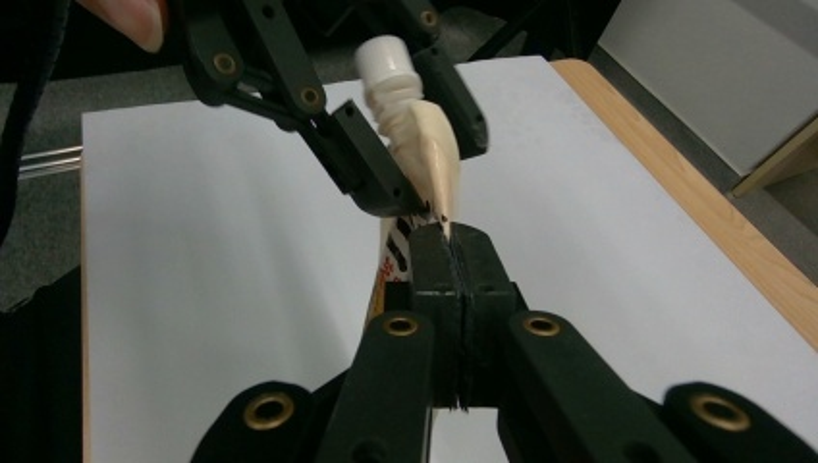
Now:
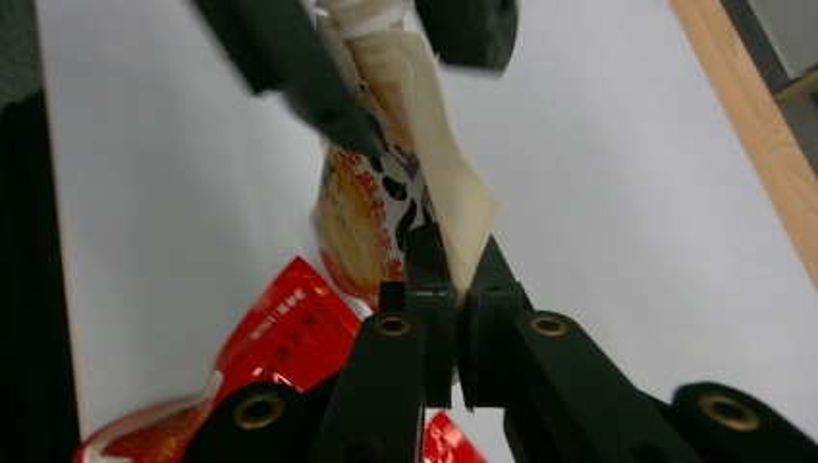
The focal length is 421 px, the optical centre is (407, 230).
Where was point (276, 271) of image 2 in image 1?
hidden
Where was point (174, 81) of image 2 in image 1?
[200, 254]
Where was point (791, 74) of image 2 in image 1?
[740, 172]
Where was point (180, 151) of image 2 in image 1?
[206, 316]
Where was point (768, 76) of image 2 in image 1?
[719, 179]
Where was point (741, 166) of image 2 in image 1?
[721, 263]
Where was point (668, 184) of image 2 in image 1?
[660, 288]
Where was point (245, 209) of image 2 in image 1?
[269, 365]
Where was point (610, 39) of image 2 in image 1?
[575, 171]
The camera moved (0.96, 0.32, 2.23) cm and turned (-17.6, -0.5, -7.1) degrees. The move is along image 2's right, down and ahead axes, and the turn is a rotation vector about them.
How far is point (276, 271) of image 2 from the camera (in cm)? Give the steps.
Match in image 1: hidden, so can't triangulate
Depth by eye: about 25.8 cm
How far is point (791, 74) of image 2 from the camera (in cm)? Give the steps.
Match in image 1: (740, 172)
Lens distortion: small
With the camera's turn undone = (740, 172) rotated by (17.6, 0.5, 7.1) degrees = (786, 77)
Shift in x = 786 - 791 = -5 px, too small to triangulate
Depth by eye: about 115.7 cm
